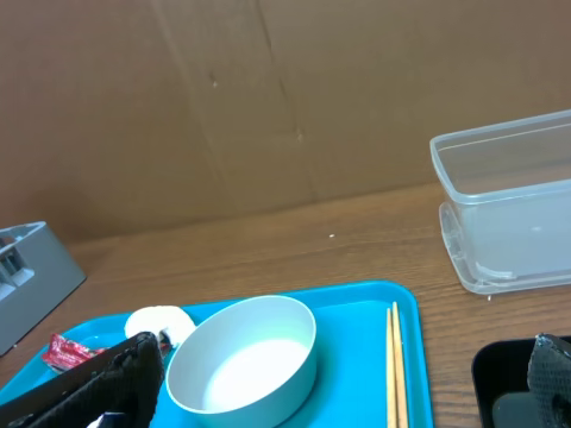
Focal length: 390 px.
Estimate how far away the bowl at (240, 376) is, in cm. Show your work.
Physical size ≈ 11.7 cm
Edges: (170, 362), (315, 362)
Size in the image = 315 - 170 = 145 px
Distance from the camera = focal length · physical size / size in the image = 390 · 11.7 / 145 = 31.5 cm
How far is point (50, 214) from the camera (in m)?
0.73
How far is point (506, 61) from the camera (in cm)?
53.0
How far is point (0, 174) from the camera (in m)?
0.70
